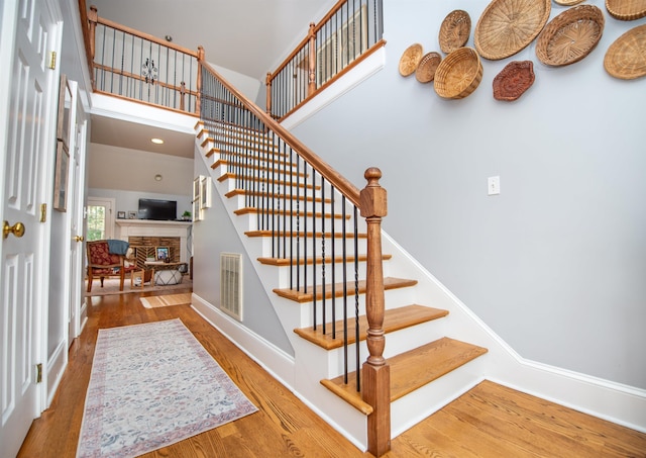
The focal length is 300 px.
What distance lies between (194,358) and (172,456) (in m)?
1.03

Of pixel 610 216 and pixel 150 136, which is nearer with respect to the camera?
pixel 610 216

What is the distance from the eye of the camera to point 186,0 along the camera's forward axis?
5016 millimetres

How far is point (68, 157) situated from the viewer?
209cm

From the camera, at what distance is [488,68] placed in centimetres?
188

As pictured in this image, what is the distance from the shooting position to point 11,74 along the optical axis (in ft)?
3.33

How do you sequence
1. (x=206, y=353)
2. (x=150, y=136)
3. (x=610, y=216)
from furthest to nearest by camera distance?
(x=150, y=136) > (x=206, y=353) > (x=610, y=216)

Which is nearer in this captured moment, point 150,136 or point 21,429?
point 21,429

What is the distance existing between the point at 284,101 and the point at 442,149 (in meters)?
3.46

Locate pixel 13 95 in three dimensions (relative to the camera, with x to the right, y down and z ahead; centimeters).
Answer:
(-113, -49, 108)

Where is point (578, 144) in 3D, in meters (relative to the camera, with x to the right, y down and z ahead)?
(1.32, -0.44, 1.52)

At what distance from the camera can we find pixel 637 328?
135cm

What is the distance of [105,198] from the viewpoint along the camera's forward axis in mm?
7148

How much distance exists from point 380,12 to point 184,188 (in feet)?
21.5

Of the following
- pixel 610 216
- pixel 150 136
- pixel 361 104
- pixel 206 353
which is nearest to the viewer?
pixel 610 216

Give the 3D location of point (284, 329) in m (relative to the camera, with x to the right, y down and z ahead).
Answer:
(-0.23, 0.60, 1.78)

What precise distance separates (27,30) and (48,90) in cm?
42

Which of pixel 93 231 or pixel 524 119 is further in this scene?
pixel 93 231

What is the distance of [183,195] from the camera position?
8.15 meters

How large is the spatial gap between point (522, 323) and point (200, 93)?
15.3ft

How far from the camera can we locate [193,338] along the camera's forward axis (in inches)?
102

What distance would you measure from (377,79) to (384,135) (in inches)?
22.1

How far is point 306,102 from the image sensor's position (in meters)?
3.73
